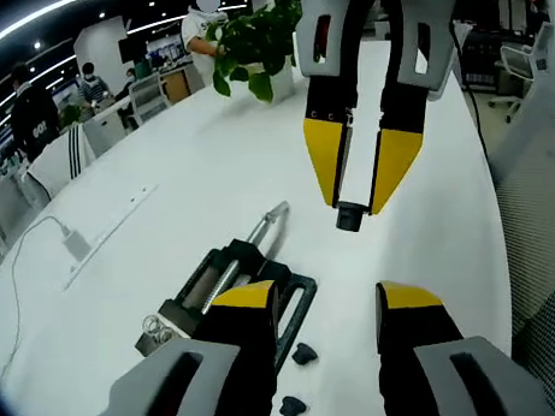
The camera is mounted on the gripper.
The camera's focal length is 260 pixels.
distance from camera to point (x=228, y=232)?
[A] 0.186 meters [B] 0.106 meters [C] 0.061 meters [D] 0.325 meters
D
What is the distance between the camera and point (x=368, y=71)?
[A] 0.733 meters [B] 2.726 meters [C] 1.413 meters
A
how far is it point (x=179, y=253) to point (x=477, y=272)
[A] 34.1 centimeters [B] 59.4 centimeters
A
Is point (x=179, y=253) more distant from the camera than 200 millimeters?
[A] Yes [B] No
A
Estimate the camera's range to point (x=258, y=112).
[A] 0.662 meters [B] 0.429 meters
A
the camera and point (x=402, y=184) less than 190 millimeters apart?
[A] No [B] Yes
A
